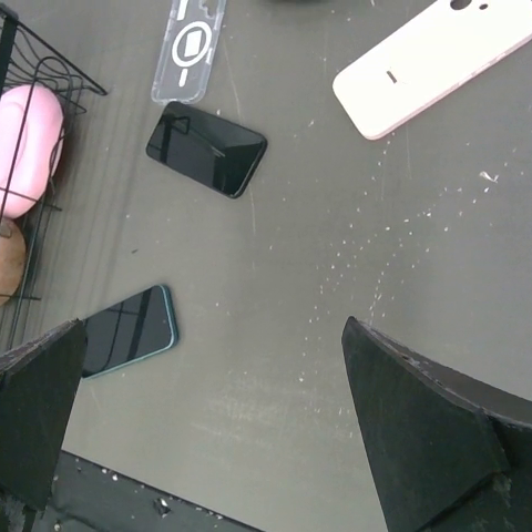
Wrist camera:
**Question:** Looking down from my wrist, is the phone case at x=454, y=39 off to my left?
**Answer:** no

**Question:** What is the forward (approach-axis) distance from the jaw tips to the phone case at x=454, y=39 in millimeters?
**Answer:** approx. 290 mm

